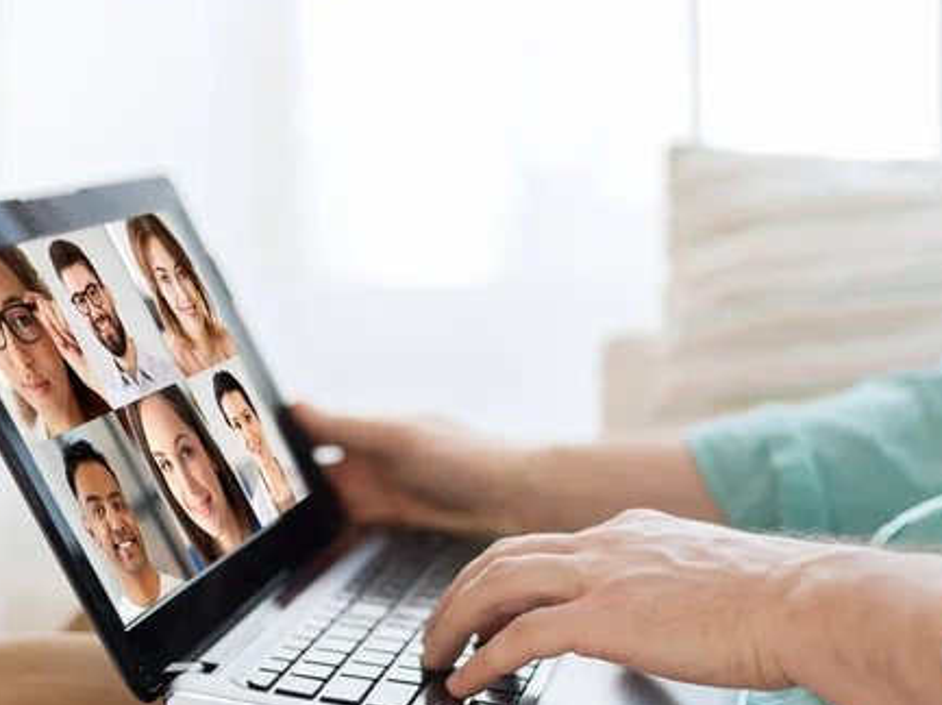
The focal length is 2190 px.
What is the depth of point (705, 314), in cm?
156.2
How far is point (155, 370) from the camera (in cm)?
116.4
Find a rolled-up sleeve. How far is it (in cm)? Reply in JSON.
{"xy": [919, 418], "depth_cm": 133.0}
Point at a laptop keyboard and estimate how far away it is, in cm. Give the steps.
Pixel: (388, 642)
Endpoints: (249, 677), (536, 662)
Size in the image = √((536 - 249)² + (677 - 662)²) = 287 px
Actual size ≈ 14.4 cm
Distance from the camera = focal length × actual size / size in the image = 2190 × 14.4 / 287 = 109.9 cm
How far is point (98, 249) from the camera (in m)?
1.165
